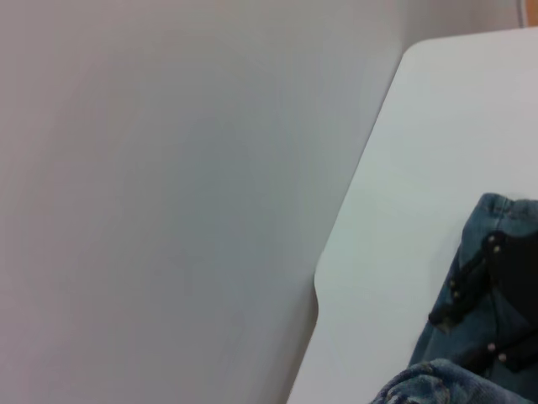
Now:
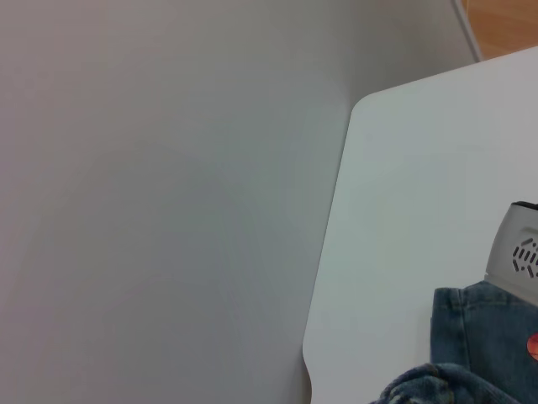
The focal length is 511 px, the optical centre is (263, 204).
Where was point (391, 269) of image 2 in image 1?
[420, 213]
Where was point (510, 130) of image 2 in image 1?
out of view
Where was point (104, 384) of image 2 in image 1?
[132, 252]
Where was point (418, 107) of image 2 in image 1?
[475, 60]
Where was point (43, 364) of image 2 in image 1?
[78, 213]
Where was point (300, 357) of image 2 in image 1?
[310, 282]
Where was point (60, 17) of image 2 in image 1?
out of view
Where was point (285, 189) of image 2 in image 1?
[327, 114]
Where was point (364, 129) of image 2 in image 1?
[413, 74]
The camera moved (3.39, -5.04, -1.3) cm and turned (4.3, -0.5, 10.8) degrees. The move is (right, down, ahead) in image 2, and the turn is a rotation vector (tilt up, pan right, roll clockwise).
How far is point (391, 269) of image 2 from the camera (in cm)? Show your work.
In image 1: (420, 213)
Lens distortion: small
With the camera's turn undone = (420, 213) rotated by (-4.3, 0.5, -10.8) degrees = (428, 221)
Shift in y = 221 - 269 = -48 px
Pixels from centre = 221 - 204 = 17 px
Depth = (focal length * move down - pixels from centre * move ahead) / shift = (511 * (-5.04) - 17 * (-1.3)) / (-48) = (-2575.44 - (-22.1)) / (-48) = -2553.34 / (-48) = 53.2 cm
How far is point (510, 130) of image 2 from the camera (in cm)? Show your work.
In image 1: out of view, so can't triangulate
Depth by eye: about 54.9 cm
